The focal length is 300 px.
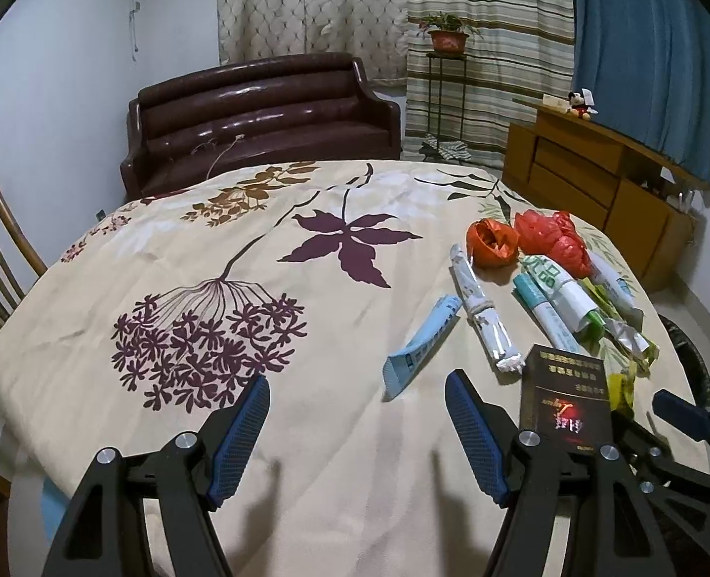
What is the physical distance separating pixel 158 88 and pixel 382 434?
2534 millimetres

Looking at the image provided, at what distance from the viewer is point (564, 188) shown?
54.83 inches

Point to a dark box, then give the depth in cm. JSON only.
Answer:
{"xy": [567, 399], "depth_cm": 12.5}

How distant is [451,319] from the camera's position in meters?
0.190

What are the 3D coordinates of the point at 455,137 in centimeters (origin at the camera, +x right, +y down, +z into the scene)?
(81.1, -123.6, 214.7)

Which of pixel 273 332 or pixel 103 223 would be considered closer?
pixel 273 332

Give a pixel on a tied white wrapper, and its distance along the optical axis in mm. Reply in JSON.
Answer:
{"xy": [480, 310], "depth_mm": 195}

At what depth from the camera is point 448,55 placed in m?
1.650

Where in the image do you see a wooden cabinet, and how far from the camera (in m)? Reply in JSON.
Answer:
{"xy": [599, 182], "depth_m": 1.111}

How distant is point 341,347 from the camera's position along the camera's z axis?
186mm

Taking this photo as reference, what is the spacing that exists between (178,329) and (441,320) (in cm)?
18.7

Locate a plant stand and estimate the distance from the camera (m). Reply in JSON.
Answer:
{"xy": [448, 56], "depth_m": 1.662}

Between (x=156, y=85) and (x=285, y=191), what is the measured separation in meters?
2.269

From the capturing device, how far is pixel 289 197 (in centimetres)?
36.1

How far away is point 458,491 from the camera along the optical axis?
114mm

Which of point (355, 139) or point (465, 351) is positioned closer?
point (465, 351)

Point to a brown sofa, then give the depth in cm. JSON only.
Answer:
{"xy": [258, 113], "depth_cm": 193.8}

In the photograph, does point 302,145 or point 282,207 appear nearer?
point 282,207

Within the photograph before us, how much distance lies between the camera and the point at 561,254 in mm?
213

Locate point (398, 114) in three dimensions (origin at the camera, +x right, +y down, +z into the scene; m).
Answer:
(0.309, -1.241, 1.895)

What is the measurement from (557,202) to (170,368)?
1966 mm

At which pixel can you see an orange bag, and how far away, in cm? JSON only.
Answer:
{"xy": [492, 242], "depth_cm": 23.3}

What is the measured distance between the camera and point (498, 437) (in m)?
0.072
